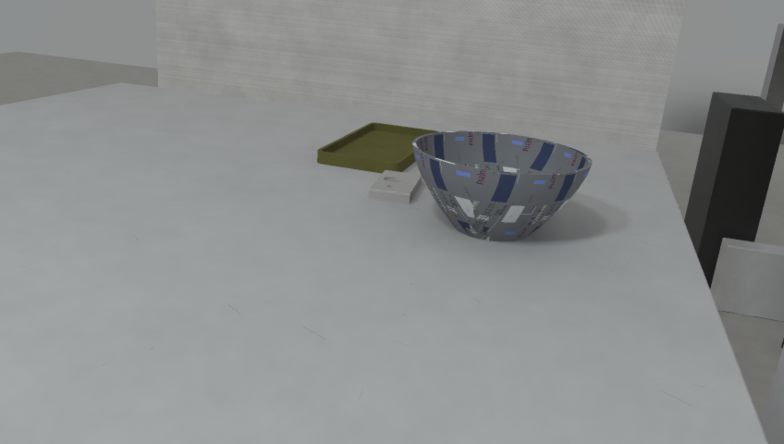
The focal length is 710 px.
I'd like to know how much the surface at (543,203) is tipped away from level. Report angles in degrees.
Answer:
61
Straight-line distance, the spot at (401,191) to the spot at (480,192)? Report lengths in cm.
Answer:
14.2
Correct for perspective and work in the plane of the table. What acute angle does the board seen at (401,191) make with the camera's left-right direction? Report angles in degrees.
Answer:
79
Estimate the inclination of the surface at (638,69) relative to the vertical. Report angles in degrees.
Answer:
0
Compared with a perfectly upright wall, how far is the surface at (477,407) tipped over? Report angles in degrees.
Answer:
90
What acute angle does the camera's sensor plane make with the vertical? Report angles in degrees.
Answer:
19
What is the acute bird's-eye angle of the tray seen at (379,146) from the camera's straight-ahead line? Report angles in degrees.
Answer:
16
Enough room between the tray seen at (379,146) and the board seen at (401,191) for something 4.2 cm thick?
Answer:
No.
